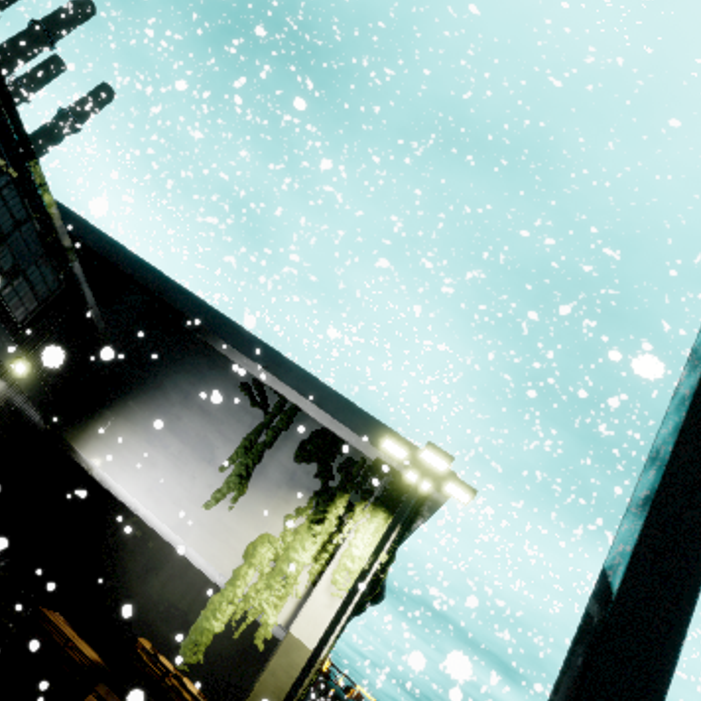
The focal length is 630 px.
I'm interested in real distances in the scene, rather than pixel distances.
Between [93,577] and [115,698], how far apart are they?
7.78m

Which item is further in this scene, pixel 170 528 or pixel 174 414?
pixel 174 414

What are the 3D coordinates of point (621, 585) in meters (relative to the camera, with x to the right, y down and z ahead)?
(0.70, 0.61, 1.95)

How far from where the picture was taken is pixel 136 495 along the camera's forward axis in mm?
17767

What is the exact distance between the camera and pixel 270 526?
59.1 feet

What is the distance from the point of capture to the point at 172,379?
19.4m

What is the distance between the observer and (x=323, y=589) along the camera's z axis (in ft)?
56.1

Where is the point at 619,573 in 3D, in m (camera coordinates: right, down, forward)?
(0.71, 0.59, 1.99)

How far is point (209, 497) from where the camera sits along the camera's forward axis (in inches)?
711

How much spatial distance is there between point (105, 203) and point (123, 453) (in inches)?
567

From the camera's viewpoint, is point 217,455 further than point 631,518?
Yes

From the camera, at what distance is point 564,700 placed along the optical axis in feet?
6.11

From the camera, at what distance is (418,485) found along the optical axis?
1662 cm

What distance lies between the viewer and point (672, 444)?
7.12ft

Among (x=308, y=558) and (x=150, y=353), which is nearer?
(x=308, y=558)

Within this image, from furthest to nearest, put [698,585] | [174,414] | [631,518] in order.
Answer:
[174,414], [631,518], [698,585]

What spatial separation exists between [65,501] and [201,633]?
7.77 m

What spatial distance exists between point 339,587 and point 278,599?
1.63m

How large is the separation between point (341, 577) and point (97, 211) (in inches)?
549

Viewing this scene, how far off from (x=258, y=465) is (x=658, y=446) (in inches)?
672

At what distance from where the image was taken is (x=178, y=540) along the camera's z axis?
18382 mm

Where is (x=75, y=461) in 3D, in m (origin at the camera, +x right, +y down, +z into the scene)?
(-9.81, 3.86, 21.75)

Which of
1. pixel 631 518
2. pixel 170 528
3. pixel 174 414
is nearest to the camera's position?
pixel 631 518
